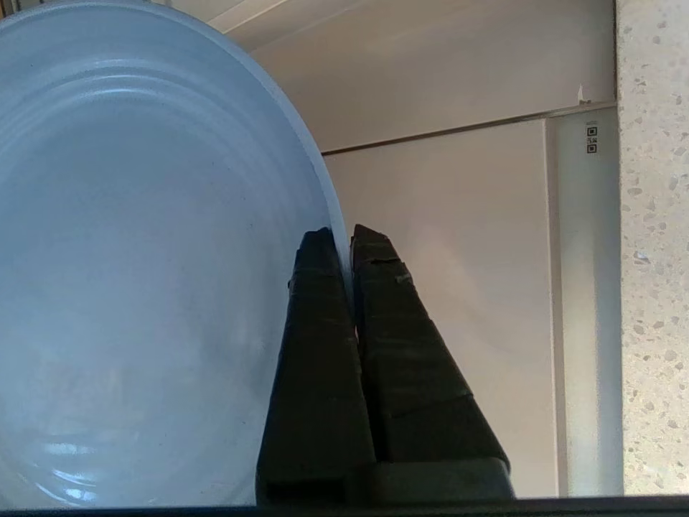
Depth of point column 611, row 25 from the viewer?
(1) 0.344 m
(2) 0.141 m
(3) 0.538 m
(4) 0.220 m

4

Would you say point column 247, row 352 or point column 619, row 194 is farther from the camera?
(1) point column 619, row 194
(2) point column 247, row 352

1

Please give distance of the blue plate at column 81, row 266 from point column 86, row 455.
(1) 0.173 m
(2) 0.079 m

2

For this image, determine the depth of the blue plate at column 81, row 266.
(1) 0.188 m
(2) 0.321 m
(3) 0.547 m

1

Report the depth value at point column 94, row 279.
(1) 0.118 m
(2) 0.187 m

2

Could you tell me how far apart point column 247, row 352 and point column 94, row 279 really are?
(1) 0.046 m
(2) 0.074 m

2

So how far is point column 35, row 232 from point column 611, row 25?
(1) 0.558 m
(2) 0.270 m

2

